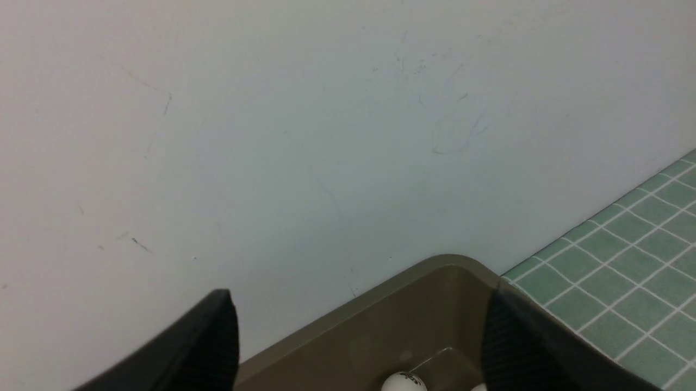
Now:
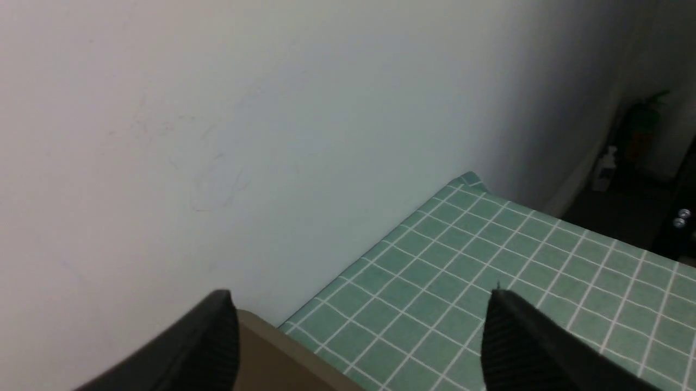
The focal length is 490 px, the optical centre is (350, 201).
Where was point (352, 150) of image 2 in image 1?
[598, 97]
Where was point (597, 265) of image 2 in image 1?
out of view
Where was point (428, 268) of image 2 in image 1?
[673, 241]
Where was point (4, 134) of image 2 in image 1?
[293, 68]
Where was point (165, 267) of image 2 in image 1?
[402, 207]
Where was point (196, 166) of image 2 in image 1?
[441, 107]
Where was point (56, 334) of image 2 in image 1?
[313, 255]
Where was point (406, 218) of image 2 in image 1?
[646, 181]
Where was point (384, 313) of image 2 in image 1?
[616, 284]
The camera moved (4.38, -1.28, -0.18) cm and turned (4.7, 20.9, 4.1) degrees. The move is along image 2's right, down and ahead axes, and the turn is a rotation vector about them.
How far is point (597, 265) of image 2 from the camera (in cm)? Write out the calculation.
In image 1: out of view, so can't triangulate
Depth by eye: about 67.4 cm
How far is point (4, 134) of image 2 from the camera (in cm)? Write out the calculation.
In image 1: (293, 68)
Lens distortion: small
Without the rotation = (293, 68) rotated by (-4.7, -20.9, -4.1) degrees = (88, 109)
Disparity in x = 88 - 4 = 84 px
Pixels from centre = 88 - 350 = -262 px
Depth = (focal length * move right - pixels from centre * move ahead) / disparity = (490 * 4.38 - (-262) * (-0.18)) / 84 = (2146.2 - 47.16) / 84 = 2099.04 / 84 = 25.0 cm
